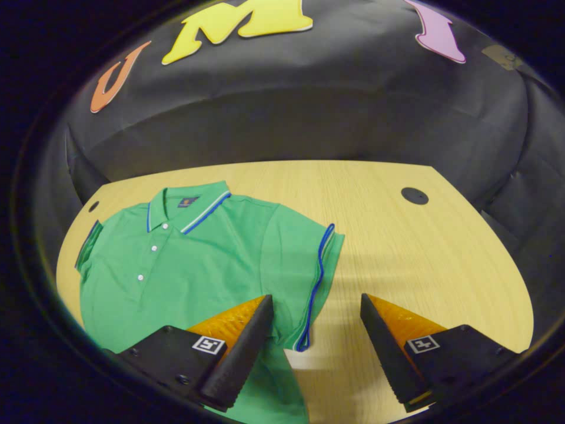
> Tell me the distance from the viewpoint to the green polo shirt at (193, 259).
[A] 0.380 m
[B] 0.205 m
[B]
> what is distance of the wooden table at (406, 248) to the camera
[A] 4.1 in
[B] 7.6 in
[B]
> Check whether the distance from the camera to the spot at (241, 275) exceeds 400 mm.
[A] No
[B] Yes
[A]
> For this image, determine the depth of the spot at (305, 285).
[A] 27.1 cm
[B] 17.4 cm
[B]
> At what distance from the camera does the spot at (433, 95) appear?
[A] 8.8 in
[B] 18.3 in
[A]
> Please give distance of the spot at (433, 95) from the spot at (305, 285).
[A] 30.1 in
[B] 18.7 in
[B]
